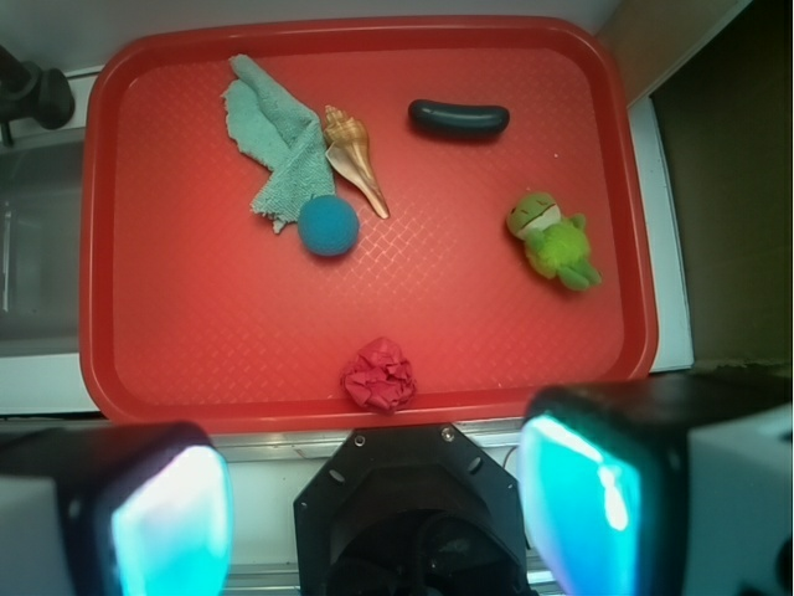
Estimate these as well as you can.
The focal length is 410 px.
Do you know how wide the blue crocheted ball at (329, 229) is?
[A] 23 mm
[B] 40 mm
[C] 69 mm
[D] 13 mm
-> B
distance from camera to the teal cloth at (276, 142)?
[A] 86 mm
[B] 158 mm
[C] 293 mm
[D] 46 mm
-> C
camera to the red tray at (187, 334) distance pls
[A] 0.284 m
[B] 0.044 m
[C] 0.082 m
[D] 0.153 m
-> A
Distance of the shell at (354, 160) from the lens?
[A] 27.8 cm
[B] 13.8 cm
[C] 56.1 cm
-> A
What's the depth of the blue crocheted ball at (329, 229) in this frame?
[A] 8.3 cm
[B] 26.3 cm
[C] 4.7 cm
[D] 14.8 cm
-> B
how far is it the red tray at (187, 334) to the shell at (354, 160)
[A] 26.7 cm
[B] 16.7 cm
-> B
